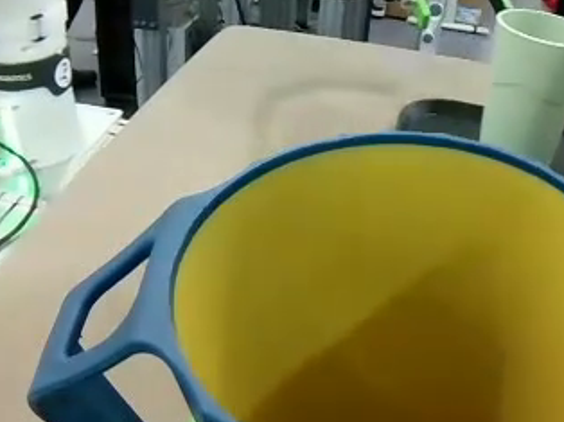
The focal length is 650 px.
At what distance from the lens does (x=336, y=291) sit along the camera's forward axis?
138mm

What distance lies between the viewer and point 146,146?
626 mm

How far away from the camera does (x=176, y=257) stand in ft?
0.344

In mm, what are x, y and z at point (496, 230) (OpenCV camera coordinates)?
(42, 4, 122)

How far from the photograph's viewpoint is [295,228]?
0.418ft

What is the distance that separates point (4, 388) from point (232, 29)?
63.0cm

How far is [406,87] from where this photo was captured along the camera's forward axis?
2.487 feet

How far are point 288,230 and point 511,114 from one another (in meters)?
0.447

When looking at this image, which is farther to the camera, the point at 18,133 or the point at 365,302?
the point at 18,133

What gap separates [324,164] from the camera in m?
0.123

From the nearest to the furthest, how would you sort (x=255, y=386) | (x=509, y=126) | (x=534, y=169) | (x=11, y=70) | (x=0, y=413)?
(x=534, y=169) → (x=255, y=386) → (x=0, y=413) → (x=509, y=126) → (x=11, y=70)

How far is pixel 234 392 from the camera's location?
0.126m

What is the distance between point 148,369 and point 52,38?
1.659 ft

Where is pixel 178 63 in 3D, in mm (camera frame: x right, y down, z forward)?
(-349, -479, 2093)

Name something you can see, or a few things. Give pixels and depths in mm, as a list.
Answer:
- mug (410,336): 145 mm

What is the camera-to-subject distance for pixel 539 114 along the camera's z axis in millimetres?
506

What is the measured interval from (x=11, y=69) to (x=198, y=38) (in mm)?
1430

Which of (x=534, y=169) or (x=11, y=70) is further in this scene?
(x=11, y=70)
